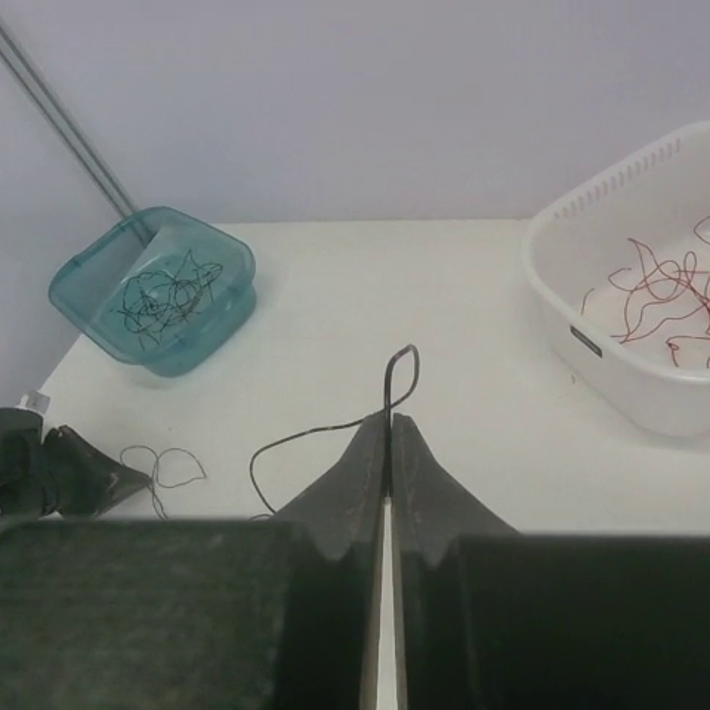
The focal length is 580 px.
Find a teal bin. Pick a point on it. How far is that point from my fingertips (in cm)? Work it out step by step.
Where the fingertips would meet: at (383, 431), depth ≈ 14.9 cm
Teal bin: at (159, 292), depth ≈ 98.7 cm
Ahead = object depth - fingertip depth = 98.7 - 14.9 = 83.8 cm
Right of the fingertips ≈ -39.4 cm
Down from the fingertips ≈ -13.9 cm
Distance = √(ahead² + right² + down²) = √(83.8² + (-39.4)² + (-13.9)²) = 93.6 cm
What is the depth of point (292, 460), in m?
0.70
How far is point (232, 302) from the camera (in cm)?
81.5
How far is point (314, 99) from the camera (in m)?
0.81
